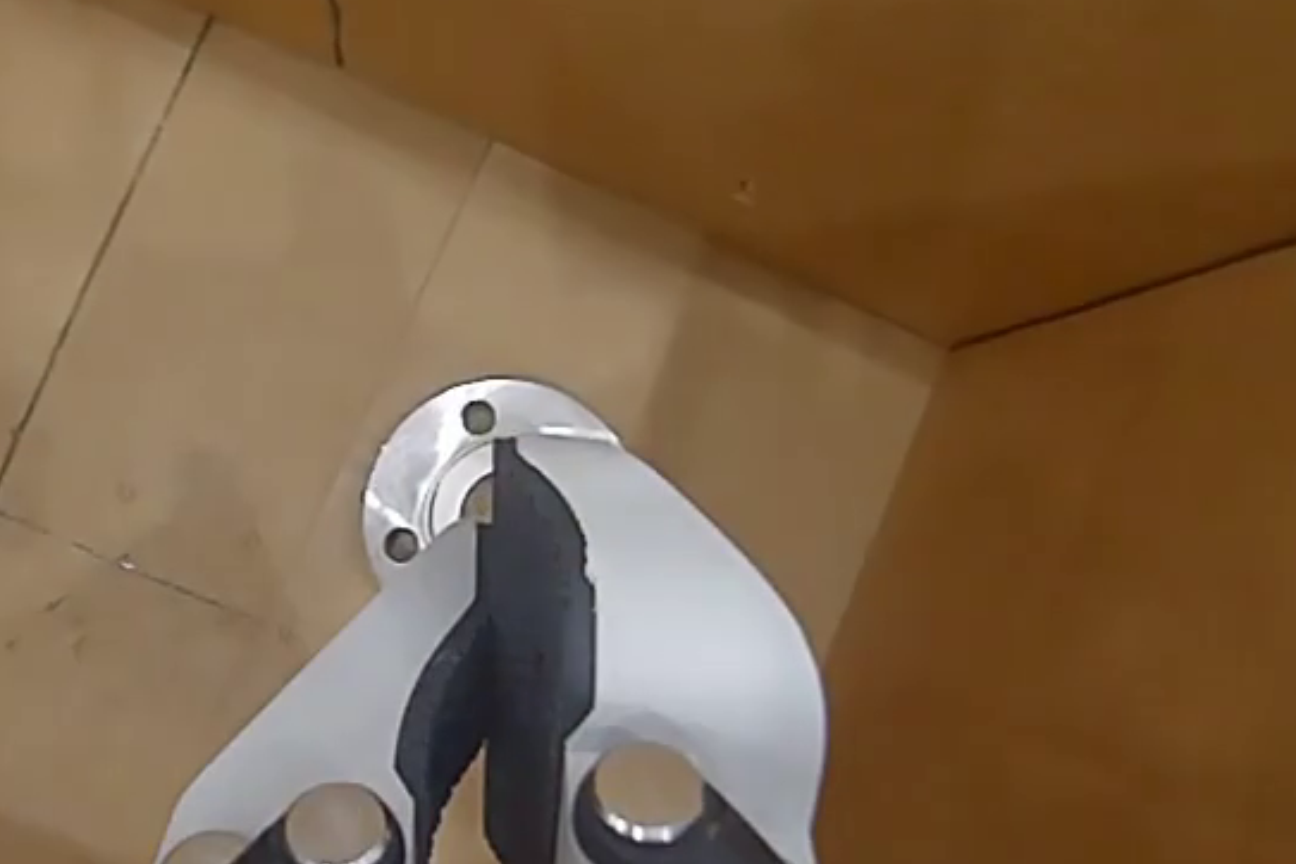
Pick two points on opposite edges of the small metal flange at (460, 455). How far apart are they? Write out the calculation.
Physical span ≈ 4.9 cm
Edges: (362, 513), (567, 394)
Span in pixels = √((567 − 362)² + (513 − 394)²) = 237 px
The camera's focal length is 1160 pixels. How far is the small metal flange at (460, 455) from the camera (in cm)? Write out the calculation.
Distance from the camera = focal length × physical span ÷ span in pixels = 1160 × 4.9 ÷ 237 = 24.0 cm
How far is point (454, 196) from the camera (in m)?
0.239
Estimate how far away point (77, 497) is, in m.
0.236
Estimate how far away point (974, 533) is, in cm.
20.2
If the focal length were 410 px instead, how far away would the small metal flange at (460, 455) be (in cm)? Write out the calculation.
Distance from the camera = focal length × physical span ÷ span in pixels = 410 × 4.9 ÷ 237 = 8.5 cm
